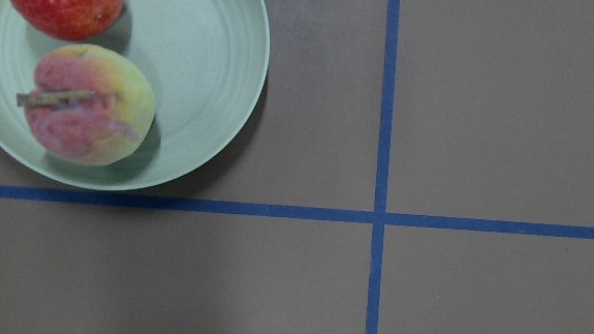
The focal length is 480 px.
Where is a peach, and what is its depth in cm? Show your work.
Position in the image: (91, 108)
Opposite edges: (56, 155), (120, 55)
Size in pixels = sqrt((120 - 56)^2 + (155 - 55)^2) = 119 px
True size: about 7.8 cm
Distance = focal length * true size / size in pixels = 480 * 7.8 / 119 = 31.5 cm
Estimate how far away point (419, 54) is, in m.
0.403
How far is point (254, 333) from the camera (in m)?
0.390
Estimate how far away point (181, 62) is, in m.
0.376
